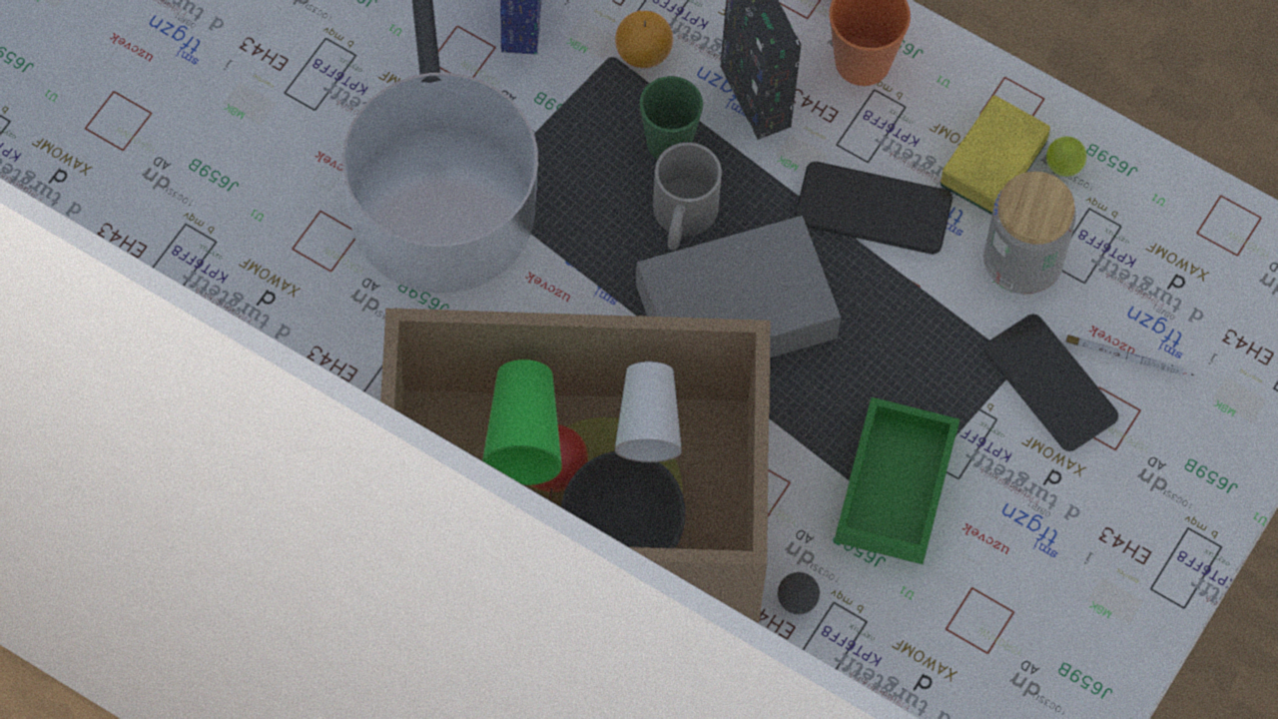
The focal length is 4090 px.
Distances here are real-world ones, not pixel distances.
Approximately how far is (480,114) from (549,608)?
2.444ft

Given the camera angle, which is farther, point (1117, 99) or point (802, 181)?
point (1117, 99)

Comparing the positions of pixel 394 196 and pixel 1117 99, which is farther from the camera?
pixel 1117 99

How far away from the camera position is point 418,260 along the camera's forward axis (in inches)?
163.77

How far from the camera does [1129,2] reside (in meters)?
5.37

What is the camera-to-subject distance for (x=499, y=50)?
4.35m

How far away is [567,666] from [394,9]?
0.89 m

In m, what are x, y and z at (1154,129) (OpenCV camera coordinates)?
(0.668, -0.298, 5.292)

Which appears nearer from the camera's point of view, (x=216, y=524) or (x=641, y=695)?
(x=641, y=695)

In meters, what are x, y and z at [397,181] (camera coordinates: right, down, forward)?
(-0.252, -0.187, 4.278)

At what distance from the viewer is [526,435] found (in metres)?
4.00

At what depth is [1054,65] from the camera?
532.8 cm

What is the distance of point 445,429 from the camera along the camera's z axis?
4162mm

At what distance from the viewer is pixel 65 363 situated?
3914mm

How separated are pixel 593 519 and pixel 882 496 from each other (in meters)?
0.30

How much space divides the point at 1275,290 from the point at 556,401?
2.493 feet

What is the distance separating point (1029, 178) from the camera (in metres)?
4.16

